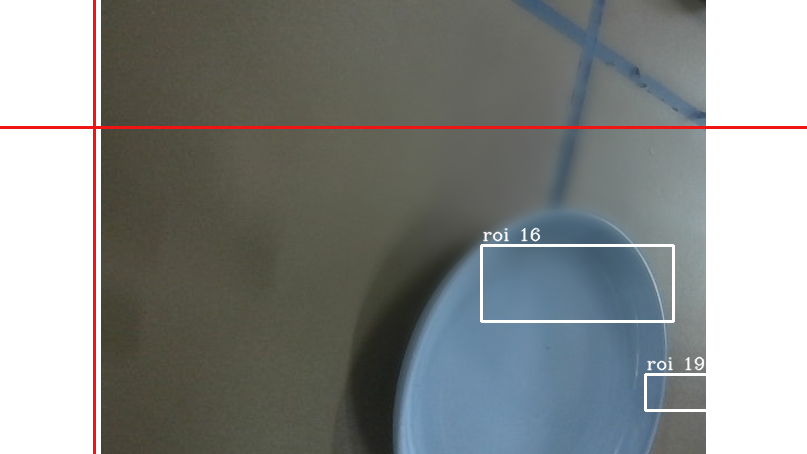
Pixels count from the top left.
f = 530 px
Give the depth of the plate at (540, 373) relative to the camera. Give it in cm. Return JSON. {"result_cm": 30.2}
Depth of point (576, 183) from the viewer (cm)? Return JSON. {"result_cm": 31.4}
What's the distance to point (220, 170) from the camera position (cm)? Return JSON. {"result_cm": 20.3}
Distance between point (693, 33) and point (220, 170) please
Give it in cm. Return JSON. {"result_cm": 34.1}
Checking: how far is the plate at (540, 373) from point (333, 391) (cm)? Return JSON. {"result_cm": 12.8}
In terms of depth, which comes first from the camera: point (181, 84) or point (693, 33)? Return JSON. {"result": "point (181, 84)"}
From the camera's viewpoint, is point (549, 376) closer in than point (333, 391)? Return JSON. {"result": false}
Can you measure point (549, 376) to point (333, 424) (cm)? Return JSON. {"result_cm": 13.5}
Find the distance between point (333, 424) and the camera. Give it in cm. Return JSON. {"result_cm": 23.6}
